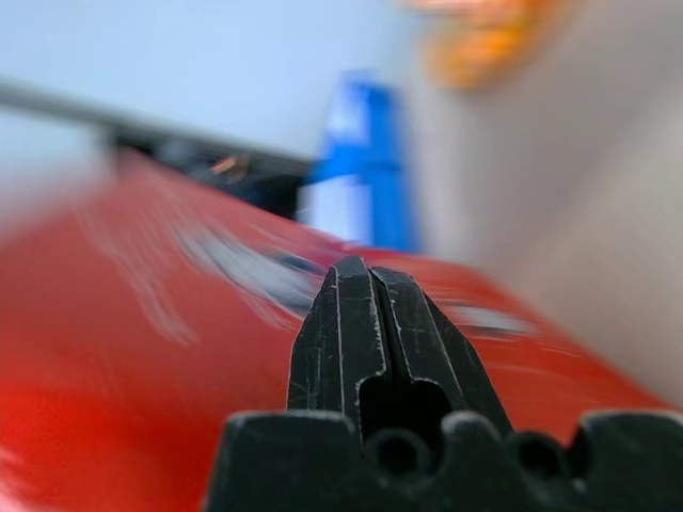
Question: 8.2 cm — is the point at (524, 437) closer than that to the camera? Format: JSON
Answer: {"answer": true}

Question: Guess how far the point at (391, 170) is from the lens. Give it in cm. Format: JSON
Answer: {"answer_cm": 44.2}

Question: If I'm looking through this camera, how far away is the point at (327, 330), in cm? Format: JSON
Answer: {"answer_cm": 6.9}

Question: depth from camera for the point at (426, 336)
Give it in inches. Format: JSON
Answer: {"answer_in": 2.7}

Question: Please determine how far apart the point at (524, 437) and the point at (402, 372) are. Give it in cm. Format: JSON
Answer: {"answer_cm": 1.8}

